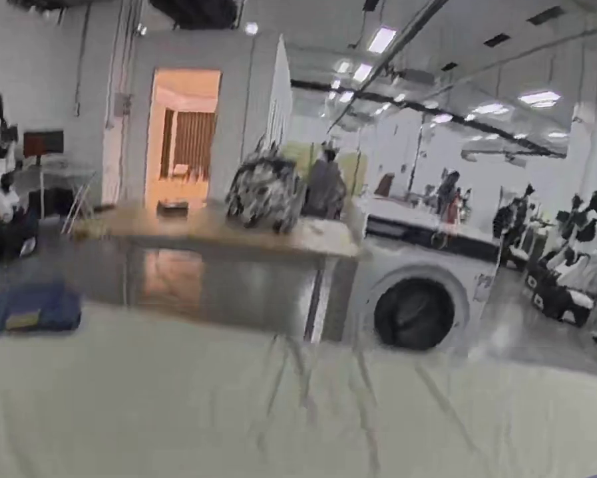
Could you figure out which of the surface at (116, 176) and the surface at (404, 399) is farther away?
surface at (116, 176)
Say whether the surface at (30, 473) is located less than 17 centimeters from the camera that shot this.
No
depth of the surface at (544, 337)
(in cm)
321
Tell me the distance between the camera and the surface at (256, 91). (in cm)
603
